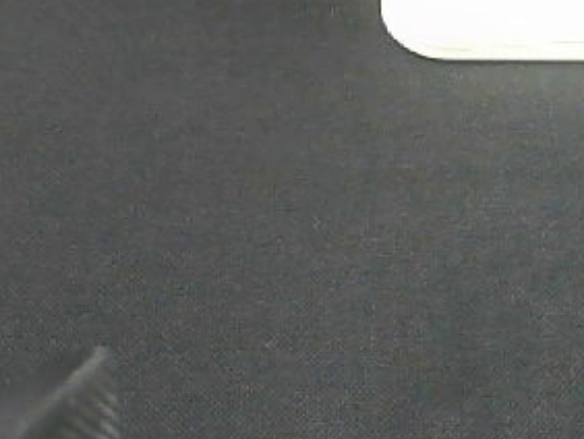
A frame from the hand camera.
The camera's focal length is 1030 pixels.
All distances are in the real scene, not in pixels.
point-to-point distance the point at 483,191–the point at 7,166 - 8 inches
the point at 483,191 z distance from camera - 17 inches
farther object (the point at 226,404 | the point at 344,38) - the point at 344,38
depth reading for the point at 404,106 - 18 inches
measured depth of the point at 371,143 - 18 inches
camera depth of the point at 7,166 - 18 inches
